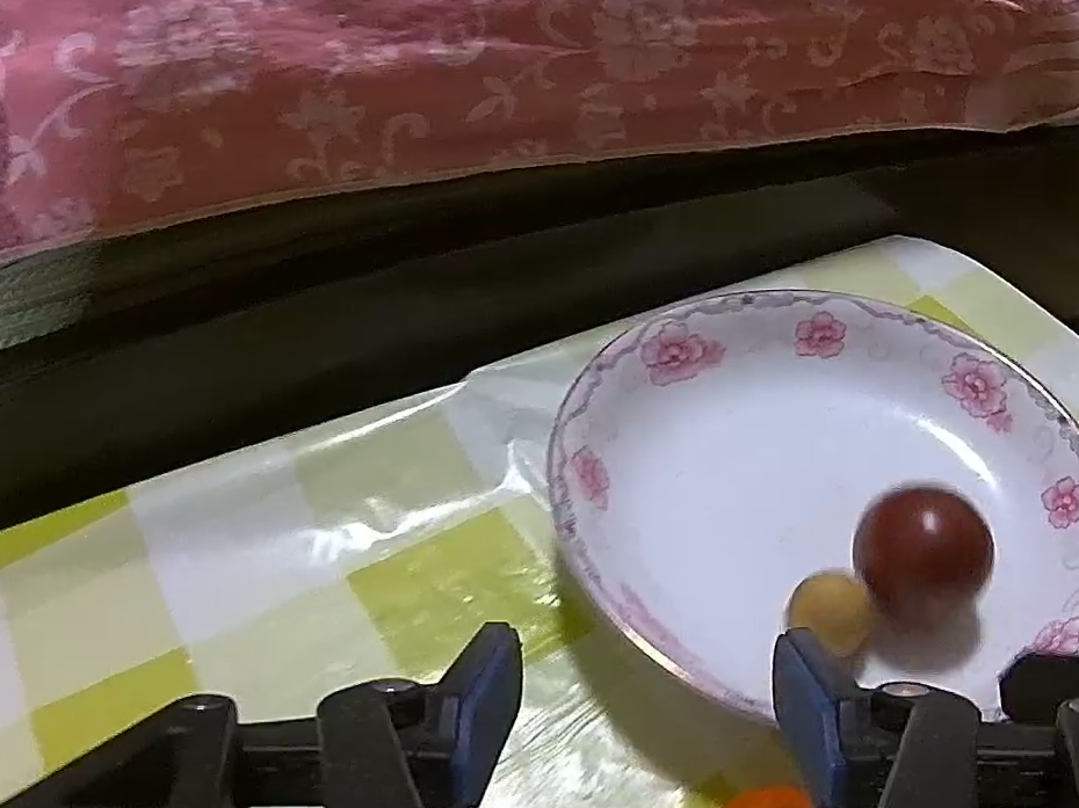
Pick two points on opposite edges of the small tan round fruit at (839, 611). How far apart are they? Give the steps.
True size ≈ 2.5 cm
Opposite edges: (798, 586), (872, 632)
Size in the image = √((872 − 798)² + (632 − 586)²) = 87 px
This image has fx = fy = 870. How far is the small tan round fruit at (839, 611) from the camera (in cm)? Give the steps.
Distance = focal length × true size / size in the image = 870 × 2.5 / 87 = 25.0 cm
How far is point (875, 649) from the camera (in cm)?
24.0
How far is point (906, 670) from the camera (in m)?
0.237
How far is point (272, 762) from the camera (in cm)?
8.9
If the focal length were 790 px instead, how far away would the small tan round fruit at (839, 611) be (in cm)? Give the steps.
Distance = focal length × true size / size in the image = 790 × 2.5 / 87 = 22.7 cm
